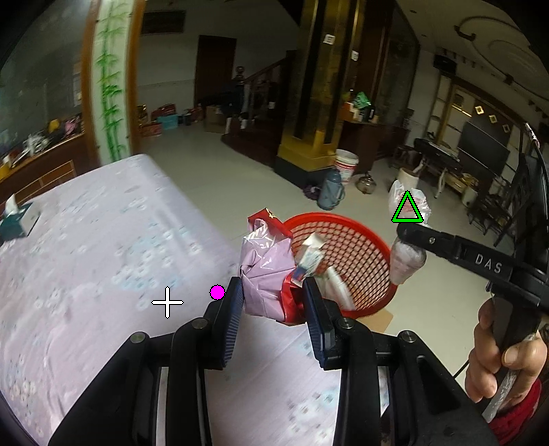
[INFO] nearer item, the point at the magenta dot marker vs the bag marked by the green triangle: the bag marked by the green triangle
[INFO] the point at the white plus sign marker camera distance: 23.6 centimeters
